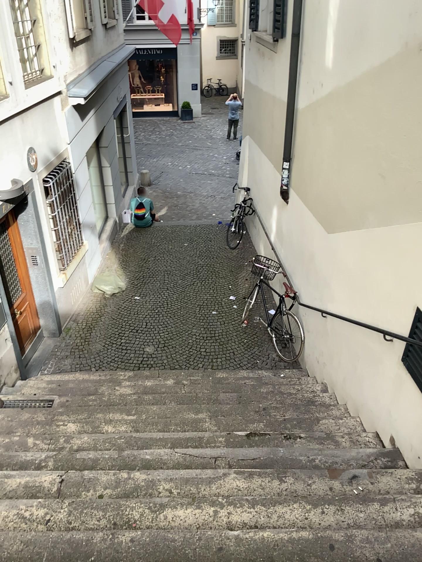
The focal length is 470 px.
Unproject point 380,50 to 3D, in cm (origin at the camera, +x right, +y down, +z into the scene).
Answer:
(126, -166, 345)

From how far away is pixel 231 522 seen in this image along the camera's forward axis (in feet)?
8.13

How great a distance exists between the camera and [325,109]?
4742mm

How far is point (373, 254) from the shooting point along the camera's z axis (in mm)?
3756

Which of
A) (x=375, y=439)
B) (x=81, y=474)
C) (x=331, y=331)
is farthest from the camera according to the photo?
(x=331, y=331)

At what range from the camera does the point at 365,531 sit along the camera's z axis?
7.81 ft

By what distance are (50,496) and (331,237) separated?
3.40m

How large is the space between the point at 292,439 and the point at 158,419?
1172 millimetres

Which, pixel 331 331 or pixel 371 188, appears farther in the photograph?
pixel 331 331

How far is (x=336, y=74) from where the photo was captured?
434 cm

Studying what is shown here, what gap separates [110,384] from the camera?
498cm

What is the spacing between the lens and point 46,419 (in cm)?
402

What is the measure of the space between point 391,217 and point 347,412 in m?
1.92

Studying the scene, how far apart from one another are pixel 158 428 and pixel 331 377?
6.32 ft

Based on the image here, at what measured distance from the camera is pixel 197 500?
2.71 m

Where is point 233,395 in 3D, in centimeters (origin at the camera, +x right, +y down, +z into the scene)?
(23, 120, 467)

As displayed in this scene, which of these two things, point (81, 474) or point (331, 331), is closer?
point (81, 474)

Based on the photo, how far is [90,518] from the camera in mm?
2488

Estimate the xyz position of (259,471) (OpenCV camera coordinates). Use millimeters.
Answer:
(318, 1272, 3014)

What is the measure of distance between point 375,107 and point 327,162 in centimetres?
122

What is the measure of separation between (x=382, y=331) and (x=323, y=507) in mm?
1520

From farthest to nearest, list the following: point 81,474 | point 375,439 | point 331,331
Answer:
point 331,331, point 375,439, point 81,474
